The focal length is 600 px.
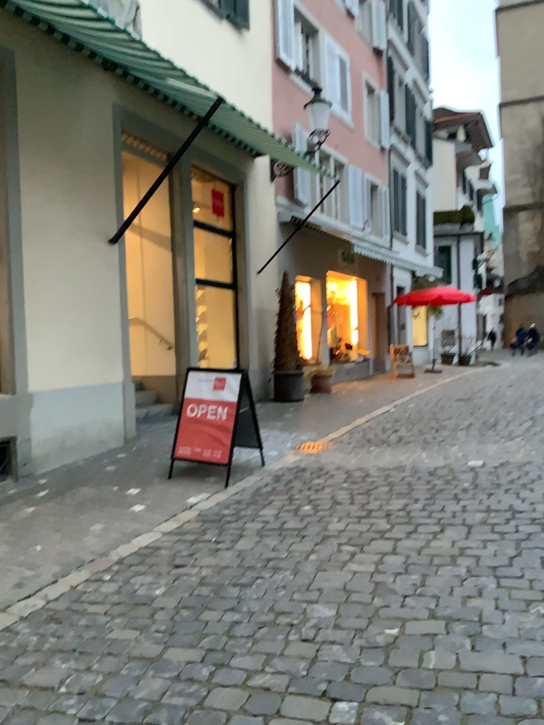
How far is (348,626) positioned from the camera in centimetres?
262

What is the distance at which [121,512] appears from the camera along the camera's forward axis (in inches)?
180

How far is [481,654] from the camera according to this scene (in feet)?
7.50

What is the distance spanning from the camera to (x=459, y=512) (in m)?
3.92

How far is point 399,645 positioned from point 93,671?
1.26 m

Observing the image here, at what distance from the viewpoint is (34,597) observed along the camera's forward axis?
10.7 feet

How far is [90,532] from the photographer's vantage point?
13.7 ft

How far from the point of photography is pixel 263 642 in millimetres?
2553

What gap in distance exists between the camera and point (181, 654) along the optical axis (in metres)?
2.53

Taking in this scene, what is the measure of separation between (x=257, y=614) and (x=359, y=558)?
787 millimetres

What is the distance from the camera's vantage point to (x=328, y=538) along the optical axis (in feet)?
12.2

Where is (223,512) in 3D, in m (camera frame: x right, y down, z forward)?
(-0.35, 1.17, 4.45)

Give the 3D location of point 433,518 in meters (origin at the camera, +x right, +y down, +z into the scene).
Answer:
(1.05, 1.06, 3.87)

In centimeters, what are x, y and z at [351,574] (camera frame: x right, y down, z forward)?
(42, 115, 314)

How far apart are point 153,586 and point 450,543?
1.68 m
